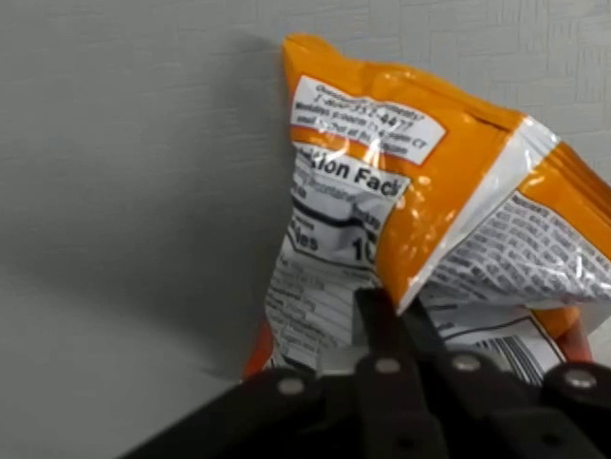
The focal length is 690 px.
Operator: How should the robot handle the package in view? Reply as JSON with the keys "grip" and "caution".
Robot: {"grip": "gentle but secure pinch on the wrapper", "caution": "avoid squeezing hard, since the thin packaging could tear or the contents could be crushed"}
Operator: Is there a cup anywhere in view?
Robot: No, there isn't.
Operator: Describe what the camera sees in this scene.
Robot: A crumpled orange and white snack package with printed nutrition information is at a dark gripper near the bottom of the view. Behind it is a plain grey surface with a faint woven-looking pattern and a soft shadow to the left of the package.
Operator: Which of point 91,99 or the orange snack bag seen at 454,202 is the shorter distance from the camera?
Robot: the orange snack bag seen at 454,202
